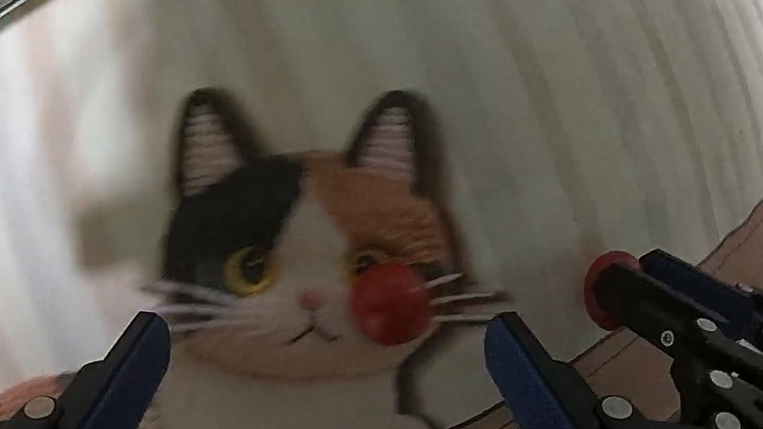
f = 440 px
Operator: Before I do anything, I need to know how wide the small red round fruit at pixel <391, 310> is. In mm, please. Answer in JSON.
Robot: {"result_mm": 26}
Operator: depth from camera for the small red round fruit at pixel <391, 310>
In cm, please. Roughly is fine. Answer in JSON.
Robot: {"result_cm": 13}
